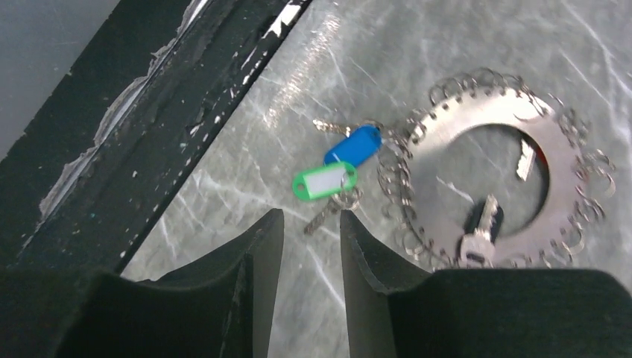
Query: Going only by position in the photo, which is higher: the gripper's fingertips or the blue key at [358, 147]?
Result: the blue key at [358, 147]
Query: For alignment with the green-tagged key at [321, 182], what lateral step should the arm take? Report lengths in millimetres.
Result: 5 millimetres right
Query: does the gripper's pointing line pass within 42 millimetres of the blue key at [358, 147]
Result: no
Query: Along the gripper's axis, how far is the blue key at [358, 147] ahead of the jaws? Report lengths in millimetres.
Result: 91 millimetres
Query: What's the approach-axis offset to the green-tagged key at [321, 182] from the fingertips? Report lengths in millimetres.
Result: 72 millimetres
